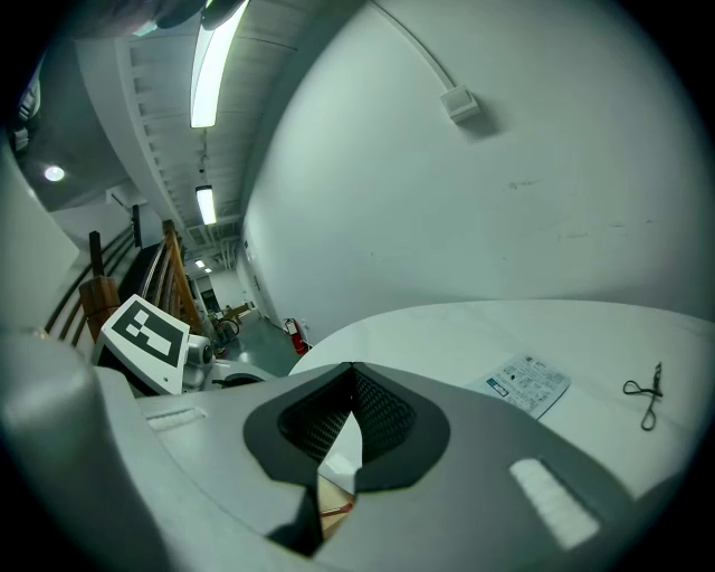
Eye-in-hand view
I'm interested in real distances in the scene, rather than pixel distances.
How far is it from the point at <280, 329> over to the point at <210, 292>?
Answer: The actual distance between the point at <280, 329> and the point at <210, 292> is close to 283 cm.
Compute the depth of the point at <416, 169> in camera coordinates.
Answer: The depth of the point at <416, 169> is 47 cm.
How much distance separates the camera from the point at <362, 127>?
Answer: Seen from the camera, the point at <362, 127> lies at a depth of 53 cm.
